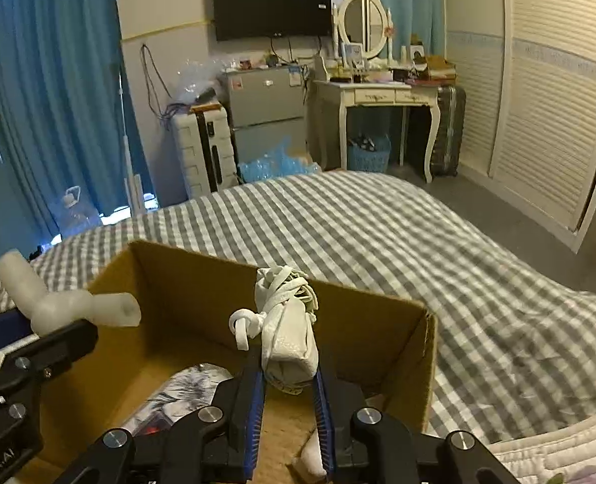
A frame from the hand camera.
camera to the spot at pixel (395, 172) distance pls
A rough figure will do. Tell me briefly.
Roughly 2.2 meters from the viewpoint.
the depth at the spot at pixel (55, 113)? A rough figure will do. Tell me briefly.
Depth: 1.3 meters.
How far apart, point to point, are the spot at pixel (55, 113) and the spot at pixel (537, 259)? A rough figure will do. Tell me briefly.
The distance is about 2.9 meters.
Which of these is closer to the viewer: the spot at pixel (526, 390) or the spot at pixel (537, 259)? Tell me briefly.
The spot at pixel (526, 390) is nearer.
